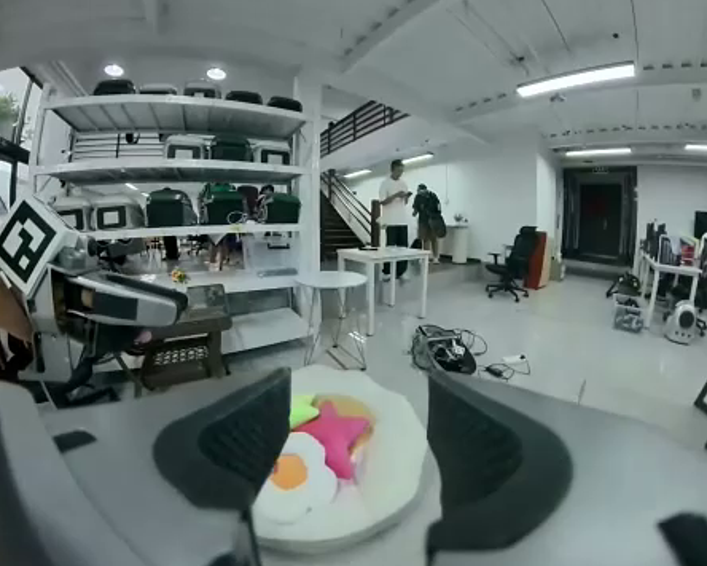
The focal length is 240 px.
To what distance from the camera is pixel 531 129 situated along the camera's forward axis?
3.176 m

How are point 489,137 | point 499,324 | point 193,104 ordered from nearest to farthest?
point 193,104, point 499,324, point 489,137

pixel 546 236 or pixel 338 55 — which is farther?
pixel 546 236

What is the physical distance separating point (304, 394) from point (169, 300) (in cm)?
103.9

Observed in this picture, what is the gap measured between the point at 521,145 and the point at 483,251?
84.28 inches

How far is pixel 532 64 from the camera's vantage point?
163.1cm

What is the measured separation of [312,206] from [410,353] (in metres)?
1.453

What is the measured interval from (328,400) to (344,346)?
1035 millimetres

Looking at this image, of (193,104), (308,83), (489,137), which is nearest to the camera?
(193,104)

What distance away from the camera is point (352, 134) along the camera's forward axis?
5.643m

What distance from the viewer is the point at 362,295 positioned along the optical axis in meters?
3.060

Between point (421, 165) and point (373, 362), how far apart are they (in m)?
5.100

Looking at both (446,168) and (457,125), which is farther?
(446,168)

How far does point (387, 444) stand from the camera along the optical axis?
88.6 cm

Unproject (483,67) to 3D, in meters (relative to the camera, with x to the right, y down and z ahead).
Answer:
(1.519, -2.450, 1.928)

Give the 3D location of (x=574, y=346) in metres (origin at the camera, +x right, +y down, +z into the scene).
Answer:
(2.064, 0.658, 1.779)

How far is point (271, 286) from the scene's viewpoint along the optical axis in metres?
1.764

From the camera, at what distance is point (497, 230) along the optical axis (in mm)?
4083

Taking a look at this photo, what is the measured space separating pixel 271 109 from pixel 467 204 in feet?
14.124

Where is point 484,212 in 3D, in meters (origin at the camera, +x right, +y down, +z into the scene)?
(2.593, -1.337, 4.236)

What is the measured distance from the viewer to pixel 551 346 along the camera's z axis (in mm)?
1851

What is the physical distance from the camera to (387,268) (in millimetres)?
3344

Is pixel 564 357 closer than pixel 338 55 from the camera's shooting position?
Yes
